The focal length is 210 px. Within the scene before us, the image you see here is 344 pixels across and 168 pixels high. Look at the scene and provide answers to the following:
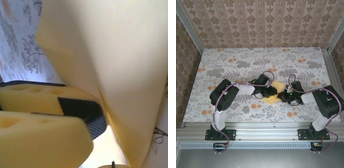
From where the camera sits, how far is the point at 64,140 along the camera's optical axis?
0.075m

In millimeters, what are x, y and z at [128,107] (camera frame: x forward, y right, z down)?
(78, 17, 9)

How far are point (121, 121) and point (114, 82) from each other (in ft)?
0.057

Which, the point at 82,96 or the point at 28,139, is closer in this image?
the point at 28,139

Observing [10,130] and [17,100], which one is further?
[17,100]

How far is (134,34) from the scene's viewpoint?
0.208ft

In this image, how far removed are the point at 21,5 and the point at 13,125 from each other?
4.82 inches

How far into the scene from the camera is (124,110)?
3.17 inches

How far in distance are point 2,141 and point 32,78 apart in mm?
179

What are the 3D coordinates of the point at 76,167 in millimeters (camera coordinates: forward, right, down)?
(78, -3, 32)

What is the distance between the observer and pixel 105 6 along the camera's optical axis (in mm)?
71

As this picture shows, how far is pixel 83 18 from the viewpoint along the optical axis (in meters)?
0.086

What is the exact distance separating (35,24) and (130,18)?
0.345 ft

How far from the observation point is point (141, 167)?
86 mm

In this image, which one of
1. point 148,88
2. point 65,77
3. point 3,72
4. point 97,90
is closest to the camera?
point 148,88

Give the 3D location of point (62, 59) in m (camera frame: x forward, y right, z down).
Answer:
(0.118, -0.012, -0.014)

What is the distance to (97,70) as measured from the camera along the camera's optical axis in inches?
3.40

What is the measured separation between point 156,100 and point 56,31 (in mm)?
69

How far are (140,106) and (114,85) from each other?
0.014 m

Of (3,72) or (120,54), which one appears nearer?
(120,54)

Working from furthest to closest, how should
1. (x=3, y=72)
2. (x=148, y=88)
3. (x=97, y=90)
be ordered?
(x=3, y=72), (x=97, y=90), (x=148, y=88)

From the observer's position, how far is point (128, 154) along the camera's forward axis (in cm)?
9.0

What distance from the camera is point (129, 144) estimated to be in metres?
0.086
